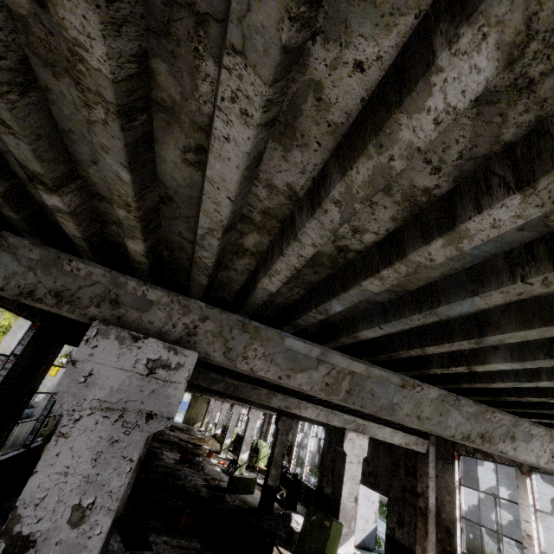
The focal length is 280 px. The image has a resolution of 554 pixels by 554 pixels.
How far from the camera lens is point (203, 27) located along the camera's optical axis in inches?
35.6

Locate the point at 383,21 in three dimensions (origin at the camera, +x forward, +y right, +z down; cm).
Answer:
(78, 30, -72)

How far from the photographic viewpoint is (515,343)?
2.21 meters

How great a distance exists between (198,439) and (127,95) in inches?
1212

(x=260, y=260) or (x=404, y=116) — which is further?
(x=260, y=260)

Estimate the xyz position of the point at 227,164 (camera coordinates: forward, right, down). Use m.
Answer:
(1.17, -0.21, -0.48)

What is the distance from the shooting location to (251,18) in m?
0.72

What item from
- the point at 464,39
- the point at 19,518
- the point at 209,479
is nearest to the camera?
the point at 464,39

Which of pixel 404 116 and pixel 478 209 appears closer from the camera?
pixel 404 116

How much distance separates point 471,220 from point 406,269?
0.45m

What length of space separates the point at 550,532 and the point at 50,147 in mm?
22314

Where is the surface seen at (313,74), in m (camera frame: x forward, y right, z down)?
(0.94, 0.13, -0.69)

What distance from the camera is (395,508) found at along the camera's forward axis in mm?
9805

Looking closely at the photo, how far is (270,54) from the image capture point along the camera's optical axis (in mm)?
776

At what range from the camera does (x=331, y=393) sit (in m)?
2.65

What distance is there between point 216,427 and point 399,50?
32639 mm

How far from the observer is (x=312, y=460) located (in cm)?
3406

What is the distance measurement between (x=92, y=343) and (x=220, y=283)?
3.83ft

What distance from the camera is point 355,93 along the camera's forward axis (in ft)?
3.15

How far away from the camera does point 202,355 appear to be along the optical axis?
2406 millimetres

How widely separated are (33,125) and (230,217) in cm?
104

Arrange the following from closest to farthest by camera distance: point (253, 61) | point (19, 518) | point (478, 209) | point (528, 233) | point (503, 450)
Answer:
1. point (253, 61)
2. point (478, 209)
3. point (528, 233)
4. point (19, 518)
5. point (503, 450)

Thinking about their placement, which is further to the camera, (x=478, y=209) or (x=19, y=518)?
(x=19, y=518)
